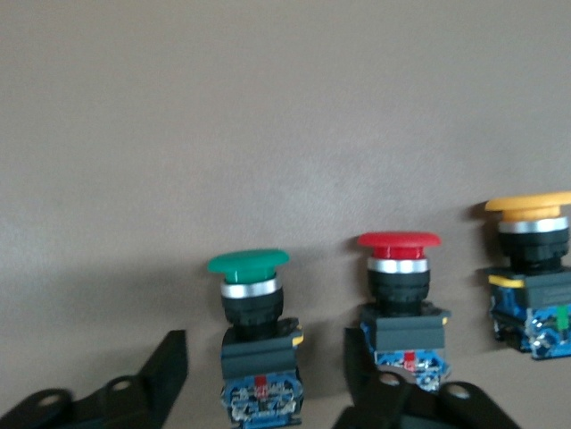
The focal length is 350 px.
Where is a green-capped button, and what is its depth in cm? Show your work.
Position in the image: (244, 267)
Edge pixels: (212, 271), (285, 262)
Apparent span = sqrt((285 - 212)**2 + (271 - 262)**2) = 74 px
Physical span ~ 3.3 cm
Depth = focal length * physical span / apparent span = 350 * 3.3 / 74 = 15.6 cm
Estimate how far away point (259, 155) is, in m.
0.183
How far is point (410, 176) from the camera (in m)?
0.187
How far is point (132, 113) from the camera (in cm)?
18.0
